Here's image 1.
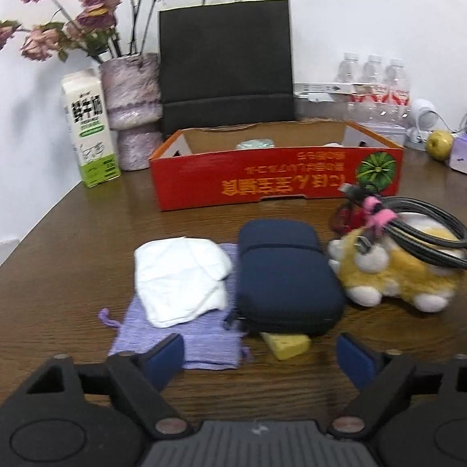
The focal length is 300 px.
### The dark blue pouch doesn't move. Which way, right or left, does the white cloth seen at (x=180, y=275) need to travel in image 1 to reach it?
right

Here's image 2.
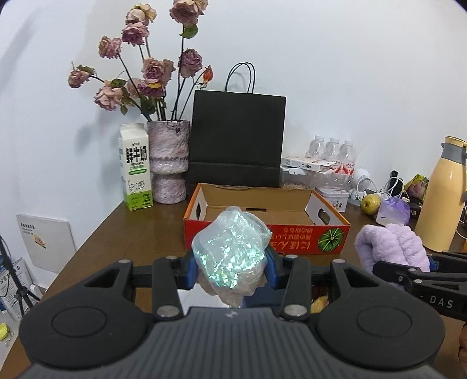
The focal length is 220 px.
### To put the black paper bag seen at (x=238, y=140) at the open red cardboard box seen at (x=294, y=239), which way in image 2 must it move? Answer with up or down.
down

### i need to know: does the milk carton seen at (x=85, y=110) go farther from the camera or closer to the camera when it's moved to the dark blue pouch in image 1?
closer

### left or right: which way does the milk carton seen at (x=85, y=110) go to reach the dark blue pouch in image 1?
right

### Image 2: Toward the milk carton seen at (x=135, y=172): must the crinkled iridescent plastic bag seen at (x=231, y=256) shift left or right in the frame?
left

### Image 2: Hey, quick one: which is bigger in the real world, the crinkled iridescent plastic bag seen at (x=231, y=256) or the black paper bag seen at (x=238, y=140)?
the black paper bag

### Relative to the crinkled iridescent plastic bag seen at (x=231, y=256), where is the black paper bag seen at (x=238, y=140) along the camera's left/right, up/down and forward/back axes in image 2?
1.7 cm to the right / 18.1 cm up / 45.8 cm forward

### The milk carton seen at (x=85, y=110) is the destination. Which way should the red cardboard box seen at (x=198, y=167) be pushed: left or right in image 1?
left

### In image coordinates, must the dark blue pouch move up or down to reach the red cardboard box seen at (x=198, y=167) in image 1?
up

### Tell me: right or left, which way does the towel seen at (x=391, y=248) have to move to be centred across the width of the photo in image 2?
left

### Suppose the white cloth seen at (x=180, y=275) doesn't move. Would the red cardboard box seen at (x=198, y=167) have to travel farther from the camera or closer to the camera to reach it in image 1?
closer

